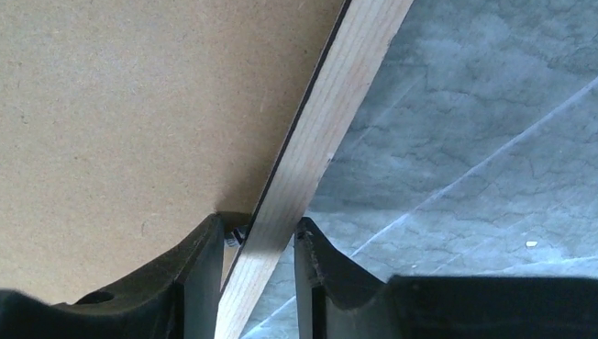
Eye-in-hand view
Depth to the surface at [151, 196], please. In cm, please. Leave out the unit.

15.6

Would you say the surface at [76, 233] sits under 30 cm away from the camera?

yes

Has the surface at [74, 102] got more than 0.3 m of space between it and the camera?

no

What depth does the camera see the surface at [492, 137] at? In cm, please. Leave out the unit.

14.4

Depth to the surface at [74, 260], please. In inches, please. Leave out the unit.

6.9

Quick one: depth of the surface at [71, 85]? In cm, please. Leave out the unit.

13.1

